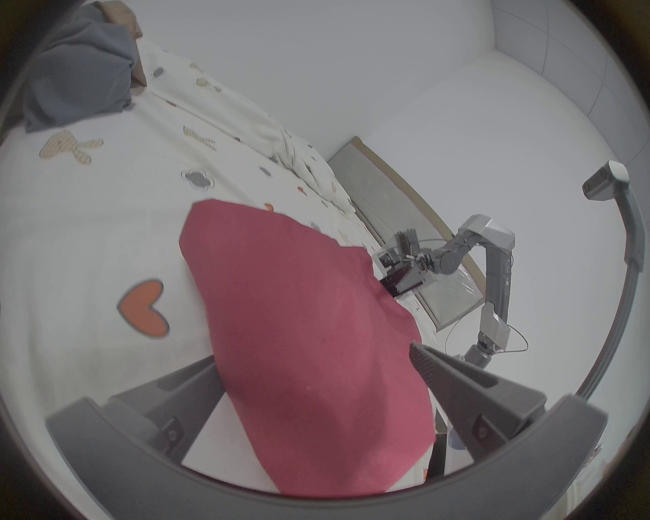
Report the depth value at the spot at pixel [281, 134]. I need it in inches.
18.8 in
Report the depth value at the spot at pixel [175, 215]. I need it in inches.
5.4 in
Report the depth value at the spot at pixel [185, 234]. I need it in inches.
4.0 in
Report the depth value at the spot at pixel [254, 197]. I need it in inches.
10.9 in
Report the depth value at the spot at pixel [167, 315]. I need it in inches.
3.5 in
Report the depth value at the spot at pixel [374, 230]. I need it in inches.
43.7 in
